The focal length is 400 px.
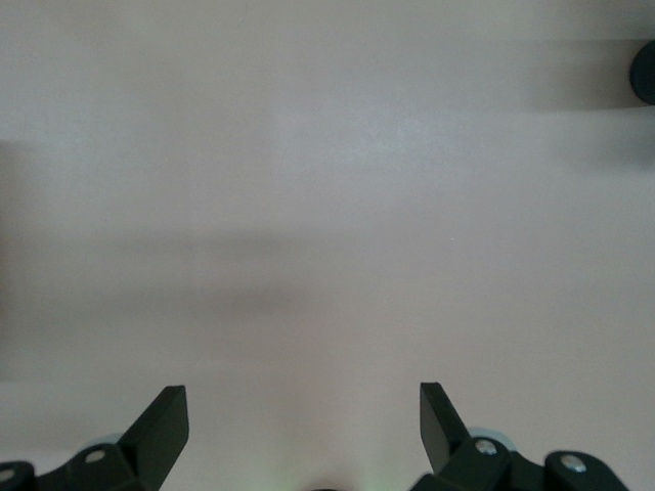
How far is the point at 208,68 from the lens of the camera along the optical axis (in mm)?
576

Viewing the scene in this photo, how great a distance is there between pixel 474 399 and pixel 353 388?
210mm

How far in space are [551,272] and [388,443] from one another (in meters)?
0.400

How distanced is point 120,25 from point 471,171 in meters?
0.560

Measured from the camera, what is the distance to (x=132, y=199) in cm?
60.8

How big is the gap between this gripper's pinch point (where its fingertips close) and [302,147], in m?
0.484

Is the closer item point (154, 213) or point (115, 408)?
point (154, 213)

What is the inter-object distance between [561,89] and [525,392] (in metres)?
0.496

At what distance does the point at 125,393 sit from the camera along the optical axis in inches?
26.11

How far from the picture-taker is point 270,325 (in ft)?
2.124

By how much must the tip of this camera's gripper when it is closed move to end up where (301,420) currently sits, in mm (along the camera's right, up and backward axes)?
(-38, -239, -514)

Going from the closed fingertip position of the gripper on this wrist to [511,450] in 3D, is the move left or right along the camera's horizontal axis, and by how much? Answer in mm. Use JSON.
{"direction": "right", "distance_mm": 59}

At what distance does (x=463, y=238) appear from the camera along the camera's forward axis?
62.9cm

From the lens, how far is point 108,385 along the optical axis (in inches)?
25.98

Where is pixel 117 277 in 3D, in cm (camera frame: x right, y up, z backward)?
(-34.0, -4.9, -62.8)

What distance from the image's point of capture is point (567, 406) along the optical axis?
2.243 ft

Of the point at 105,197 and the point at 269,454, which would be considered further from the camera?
the point at 269,454

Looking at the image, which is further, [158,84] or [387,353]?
[387,353]

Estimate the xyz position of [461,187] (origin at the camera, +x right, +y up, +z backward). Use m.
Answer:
(0.204, 0.092, -0.614)

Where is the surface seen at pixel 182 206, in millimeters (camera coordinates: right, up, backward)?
(-228, 63, -611)

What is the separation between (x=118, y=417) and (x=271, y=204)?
45.4cm

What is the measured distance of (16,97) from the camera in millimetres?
578

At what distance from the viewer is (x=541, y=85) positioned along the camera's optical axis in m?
0.590

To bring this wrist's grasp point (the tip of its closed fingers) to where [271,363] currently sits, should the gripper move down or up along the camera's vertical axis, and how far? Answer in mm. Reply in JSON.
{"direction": "down", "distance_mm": 135}

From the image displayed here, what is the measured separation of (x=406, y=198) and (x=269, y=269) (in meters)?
0.242
